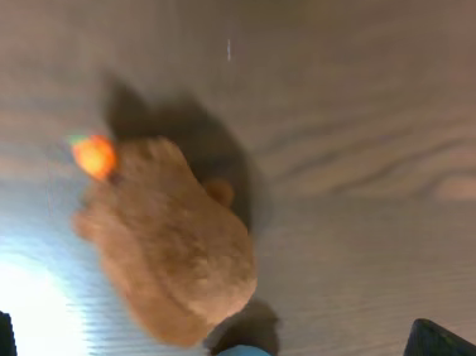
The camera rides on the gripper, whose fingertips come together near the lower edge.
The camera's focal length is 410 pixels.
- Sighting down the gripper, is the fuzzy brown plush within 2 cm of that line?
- no
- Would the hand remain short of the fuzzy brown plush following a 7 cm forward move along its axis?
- yes
